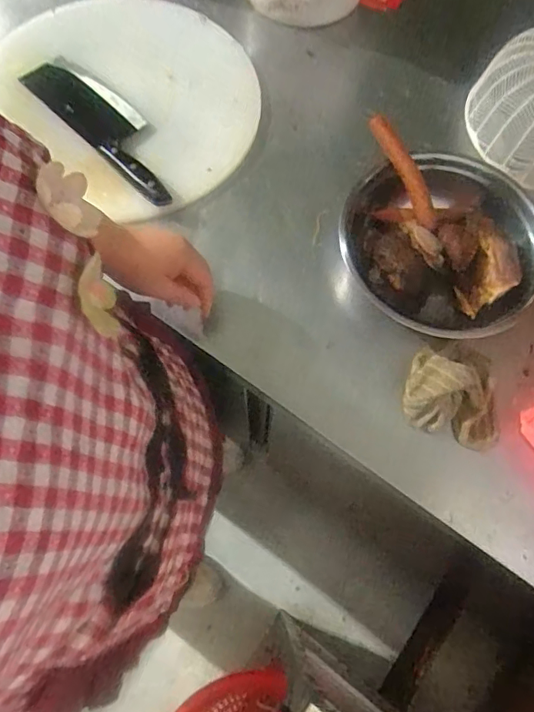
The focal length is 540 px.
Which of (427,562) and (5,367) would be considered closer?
(5,367)

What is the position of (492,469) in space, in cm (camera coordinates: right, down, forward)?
(25.5, 12.8, 60.5)

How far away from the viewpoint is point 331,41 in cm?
81.9

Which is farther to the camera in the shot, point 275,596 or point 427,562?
point 275,596

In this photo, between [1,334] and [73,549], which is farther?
[73,549]

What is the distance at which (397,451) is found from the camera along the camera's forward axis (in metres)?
0.606

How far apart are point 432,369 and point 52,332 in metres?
0.454

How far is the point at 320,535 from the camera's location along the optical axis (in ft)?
4.202

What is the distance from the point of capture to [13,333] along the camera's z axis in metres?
0.208

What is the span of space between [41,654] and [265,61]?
0.807m

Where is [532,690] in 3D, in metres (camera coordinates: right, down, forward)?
(0.545, 0.683, 1.104)

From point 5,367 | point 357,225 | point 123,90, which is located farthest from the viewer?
point 123,90

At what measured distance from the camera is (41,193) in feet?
0.722

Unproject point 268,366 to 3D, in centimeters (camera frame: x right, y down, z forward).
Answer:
(0.2, 1.2, 64.3)

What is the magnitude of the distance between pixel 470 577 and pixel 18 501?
1379mm

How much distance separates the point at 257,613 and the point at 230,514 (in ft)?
0.778

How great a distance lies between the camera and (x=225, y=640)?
51.11 inches

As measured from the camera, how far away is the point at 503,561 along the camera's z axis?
1.883 feet

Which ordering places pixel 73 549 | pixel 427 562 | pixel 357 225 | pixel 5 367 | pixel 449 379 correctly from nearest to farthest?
1. pixel 5 367
2. pixel 73 549
3. pixel 449 379
4. pixel 357 225
5. pixel 427 562

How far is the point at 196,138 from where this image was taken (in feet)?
2.493

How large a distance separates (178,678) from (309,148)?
1196mm

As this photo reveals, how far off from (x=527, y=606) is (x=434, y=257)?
0.999 metres

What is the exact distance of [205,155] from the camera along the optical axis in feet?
2.465
